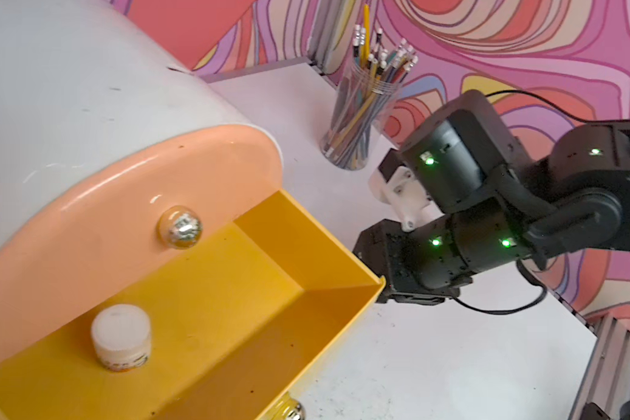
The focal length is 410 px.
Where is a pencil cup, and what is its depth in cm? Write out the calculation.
Position in the image: (366, 94)
Edge pixels: (342, 168), (373, 74)
Size in the image = √((373 - 342)² + (168 - 74)²) = 99 px
Real size ≈ 14.5 cm
Distance = focal length × real size / size in the image = 410 × 14.5 / 99 = 60.1 cm
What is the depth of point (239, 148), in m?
0.244
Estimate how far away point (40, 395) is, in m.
0.247
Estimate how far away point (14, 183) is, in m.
0.180
